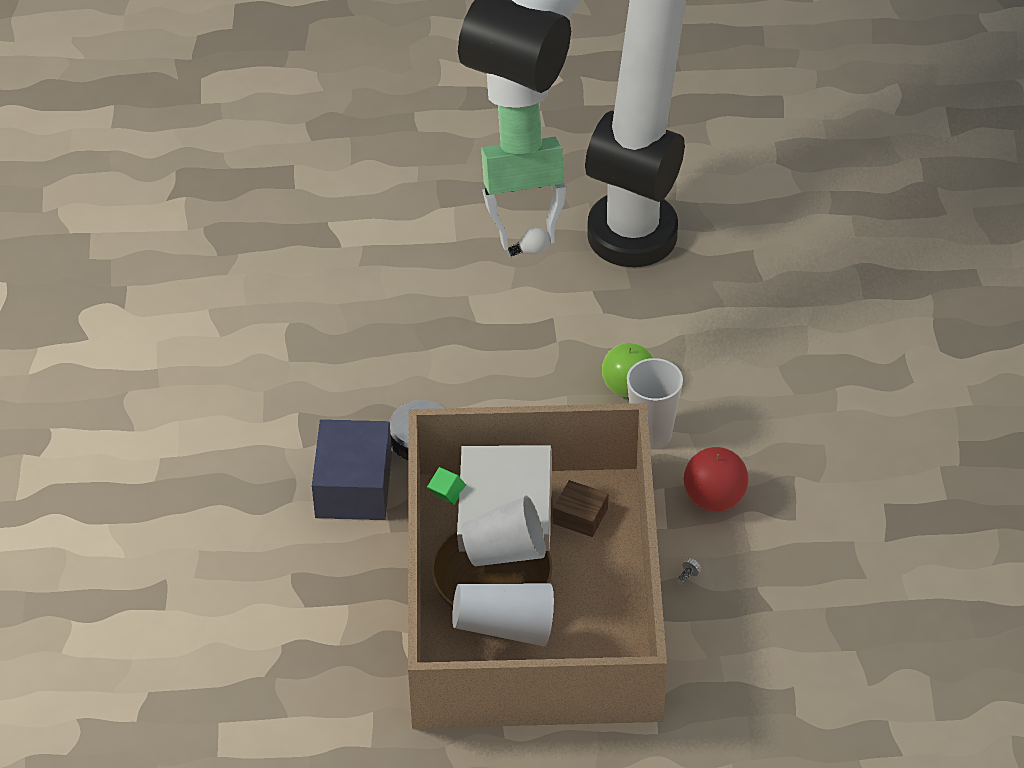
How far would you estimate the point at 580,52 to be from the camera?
3.94 m

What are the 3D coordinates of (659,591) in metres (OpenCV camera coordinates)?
(0.175, 0.246, 3.129)

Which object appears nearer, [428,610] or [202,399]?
[428,610]

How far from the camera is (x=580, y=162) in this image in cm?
378.8

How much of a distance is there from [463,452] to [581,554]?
0.20 m

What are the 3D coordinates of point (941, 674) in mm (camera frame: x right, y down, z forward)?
(519, 351, 3191)

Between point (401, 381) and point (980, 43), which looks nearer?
point (401, 381)

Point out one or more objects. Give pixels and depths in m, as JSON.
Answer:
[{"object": "cup", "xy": [505, 534], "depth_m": 3.160}, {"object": "box", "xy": [352, 469], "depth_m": 3.327}]

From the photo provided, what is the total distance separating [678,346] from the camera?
3.55m

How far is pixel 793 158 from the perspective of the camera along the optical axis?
378.9cm

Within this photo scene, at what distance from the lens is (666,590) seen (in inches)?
129.11

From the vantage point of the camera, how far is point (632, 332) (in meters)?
3.57

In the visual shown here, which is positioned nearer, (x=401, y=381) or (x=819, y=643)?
(x=819, y=643)

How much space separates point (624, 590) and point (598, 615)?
0.05m

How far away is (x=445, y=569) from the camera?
3.27 meters

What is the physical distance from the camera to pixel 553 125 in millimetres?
3840

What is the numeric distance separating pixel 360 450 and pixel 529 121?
47.9cm

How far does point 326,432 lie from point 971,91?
115.5 cm
